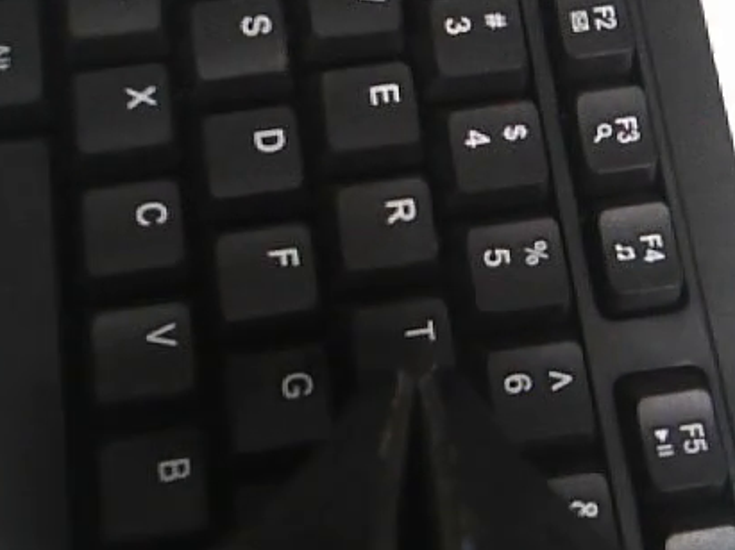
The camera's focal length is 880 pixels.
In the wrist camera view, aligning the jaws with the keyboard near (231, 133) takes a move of 28 mm left and 40 mm up.
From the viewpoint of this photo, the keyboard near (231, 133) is 138 mm away.
